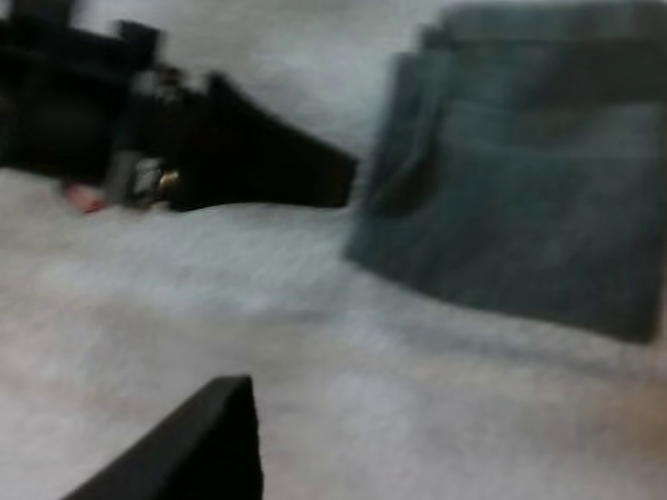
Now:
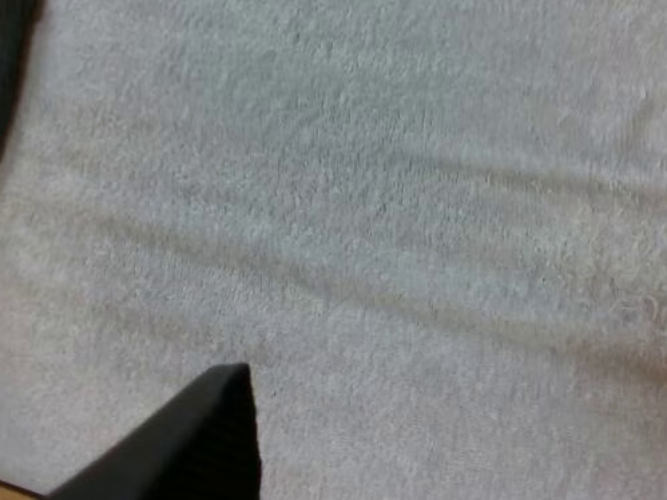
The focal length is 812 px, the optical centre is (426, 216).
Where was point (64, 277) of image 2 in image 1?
[62, 365]
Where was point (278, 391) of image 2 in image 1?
[285, 465]
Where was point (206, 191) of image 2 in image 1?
[204, 270]
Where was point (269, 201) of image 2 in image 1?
[268, 275]
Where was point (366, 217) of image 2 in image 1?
[365, 284]
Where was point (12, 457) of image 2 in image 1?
out of view
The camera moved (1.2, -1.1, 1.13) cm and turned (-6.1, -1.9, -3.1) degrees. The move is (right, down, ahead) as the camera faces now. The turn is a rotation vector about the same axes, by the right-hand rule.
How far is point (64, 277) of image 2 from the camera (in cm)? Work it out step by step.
In image 1: (62, 365)
Lens distortion: small
Without the rotation = (62, 365) rotated by (6.1, 1.9, 3.1) degrees = (93, 257)
Shift in x = 93 − 64 = 29 px
Pixels from centre = 93 − 426 = -333 px
Depth = (focal length × move right − pixels from centre × move ahead) / shift = (812 × 1.2 − (-333) × 1.13) / 29 = (974.4 − (-376.29)) / 29 = 1350.69 / 29 = 46.6 cm
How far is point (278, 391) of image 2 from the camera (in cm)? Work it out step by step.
In image 1: (285, 465)
Lens distortion: small
Without the rotation = (285, 465) rotated by (6.1, 1.9, 3.1) degrees = (305, 365)
Shift in x = 305 − 278 = 27 px
Pixels from centre = 305 − 426 = -121 px
Depth = (focal length × move right − pixels from centre × move ahead) / shift = (812 × 1.2 − (-121) × 1.13) / 27 = (974.4 − (-136.73)) / 27 = 1111.13 / 27 = 41.2 cm
